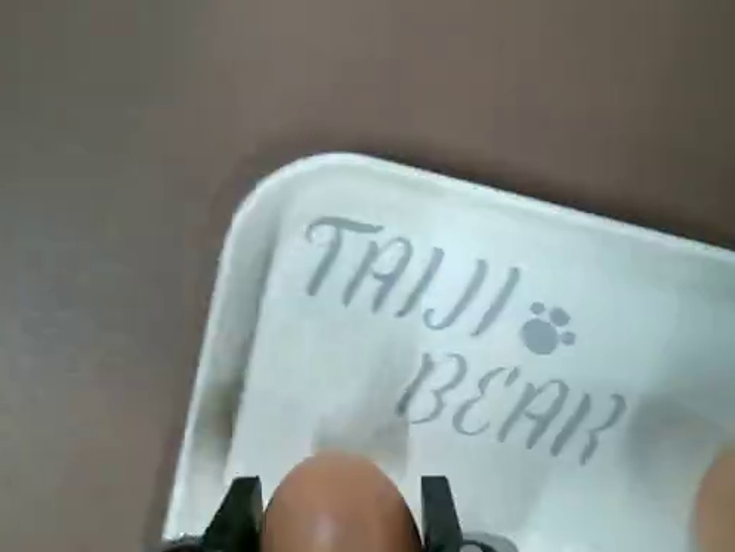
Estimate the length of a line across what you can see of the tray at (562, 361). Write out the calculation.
Actual size: about 15.8 cm
Edges: (206, 334), (725, 444)
Size in pixels = sqrt((725 - 206)^2 + (444 - 334)^2) = 531 px
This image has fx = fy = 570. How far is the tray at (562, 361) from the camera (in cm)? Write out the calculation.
Depth = focal length * actual size / size in pixels = 570 * 15.8 / 531 = 17.0 cm
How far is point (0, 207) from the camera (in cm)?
17.9
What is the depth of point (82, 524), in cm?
19.0
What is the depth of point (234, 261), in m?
0.163
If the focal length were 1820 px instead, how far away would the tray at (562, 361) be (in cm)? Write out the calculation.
Depth = focal length * actual size / size in pixels = 1820 * 15.8 / 531 = 54.2 cm
